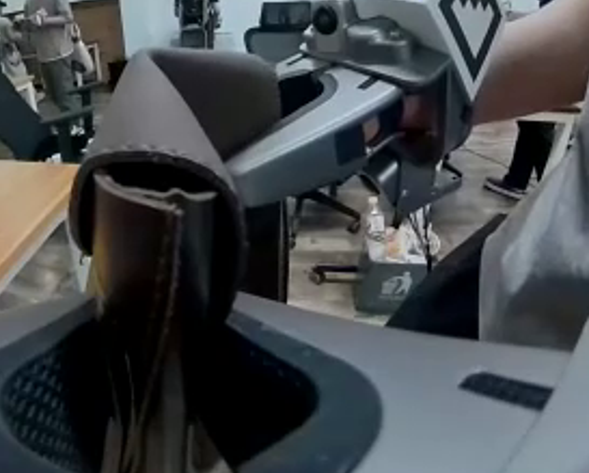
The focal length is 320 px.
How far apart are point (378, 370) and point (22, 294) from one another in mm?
1621

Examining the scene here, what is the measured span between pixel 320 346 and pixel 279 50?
74.09 inches

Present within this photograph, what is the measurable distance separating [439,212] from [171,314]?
214.5 cm

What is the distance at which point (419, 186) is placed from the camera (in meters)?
0.23

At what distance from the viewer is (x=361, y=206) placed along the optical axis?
80.83 inches

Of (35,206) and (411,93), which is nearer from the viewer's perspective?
(411,93)

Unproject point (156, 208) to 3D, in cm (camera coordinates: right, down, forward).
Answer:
(-2.9, -0.5, 6.6)

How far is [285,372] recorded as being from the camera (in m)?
0.08

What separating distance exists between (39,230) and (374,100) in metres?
0.58

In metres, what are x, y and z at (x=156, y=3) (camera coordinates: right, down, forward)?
(-1.601, -3.029, 3.277)

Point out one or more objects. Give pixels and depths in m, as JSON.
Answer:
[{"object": "folded strap", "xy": [158, 318], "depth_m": 0.079}]

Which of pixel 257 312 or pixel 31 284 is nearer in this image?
pixel 257 312

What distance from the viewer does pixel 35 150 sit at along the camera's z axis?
1182 millimetres

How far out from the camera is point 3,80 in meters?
1.07

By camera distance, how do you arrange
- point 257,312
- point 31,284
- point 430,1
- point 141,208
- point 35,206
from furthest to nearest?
point 31,284 → point 35,206 → point 430,1 → point 257,312 → point 141,208

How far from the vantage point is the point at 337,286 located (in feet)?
5.13

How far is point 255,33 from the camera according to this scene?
159.4 centimetres

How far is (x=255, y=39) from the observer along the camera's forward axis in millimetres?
1614
